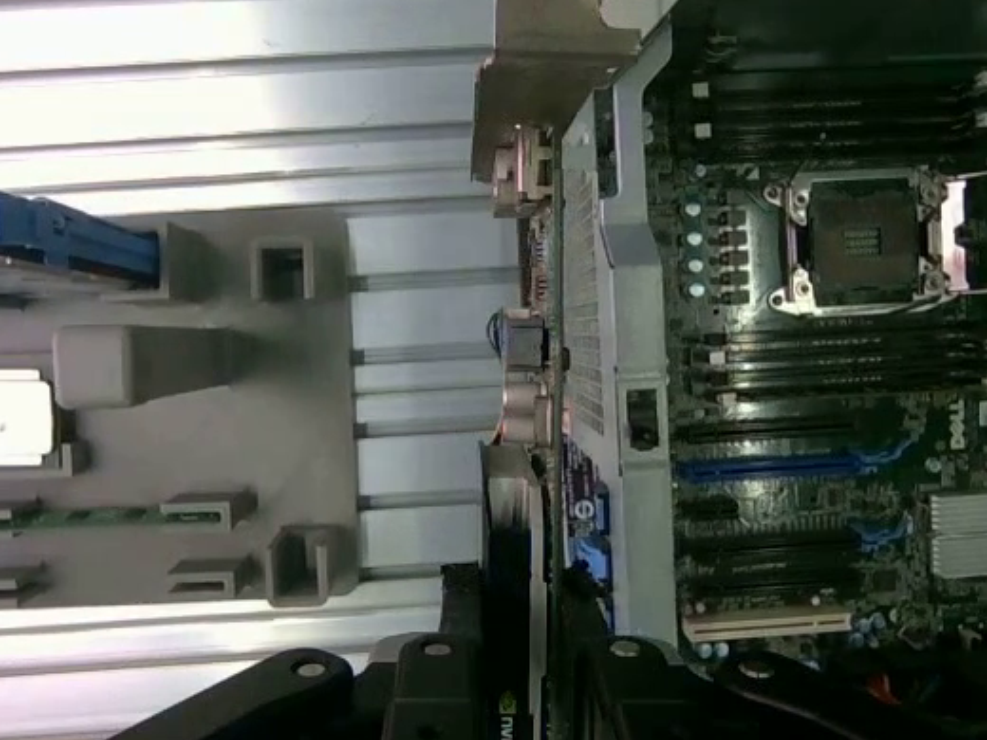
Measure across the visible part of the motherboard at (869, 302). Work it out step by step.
Physical size ~ 30.3 cm
Edge pixels: (869, 71), (869, 647)
Size in pixels = 647 - 71 = 576 px
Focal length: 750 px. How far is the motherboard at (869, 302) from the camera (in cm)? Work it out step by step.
Distance = focal length * physical size / size in pixels = 750 * 30.3 / 576 = 39.5 cm
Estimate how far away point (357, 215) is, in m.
0.40
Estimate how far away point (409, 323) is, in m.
0.41
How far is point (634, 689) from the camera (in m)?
0.10
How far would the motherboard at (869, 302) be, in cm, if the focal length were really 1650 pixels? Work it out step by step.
Distance = focal length * physical size / size in pixels = 1650 * 30.3 / 576 = 86.8 cm
